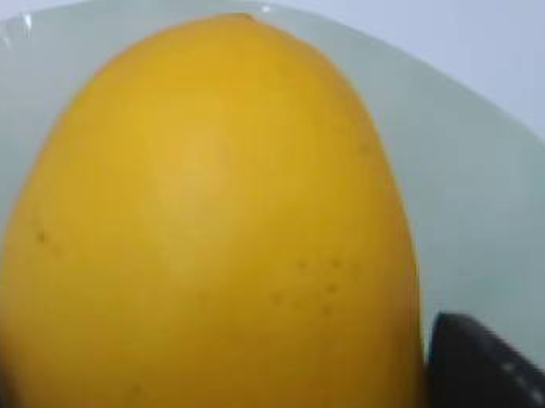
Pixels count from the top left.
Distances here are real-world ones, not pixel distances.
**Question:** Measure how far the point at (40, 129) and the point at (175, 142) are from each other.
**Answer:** 142mm

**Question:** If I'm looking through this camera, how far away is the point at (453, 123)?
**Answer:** 195mm

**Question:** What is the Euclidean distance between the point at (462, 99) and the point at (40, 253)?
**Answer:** 128mm

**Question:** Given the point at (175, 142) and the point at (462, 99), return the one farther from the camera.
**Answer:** The point at (462, 99)

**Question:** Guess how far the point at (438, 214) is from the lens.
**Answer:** 201mm

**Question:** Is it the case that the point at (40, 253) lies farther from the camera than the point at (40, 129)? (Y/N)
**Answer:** N

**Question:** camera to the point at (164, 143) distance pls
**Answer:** 91mm

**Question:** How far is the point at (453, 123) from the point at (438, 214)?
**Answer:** 23mm

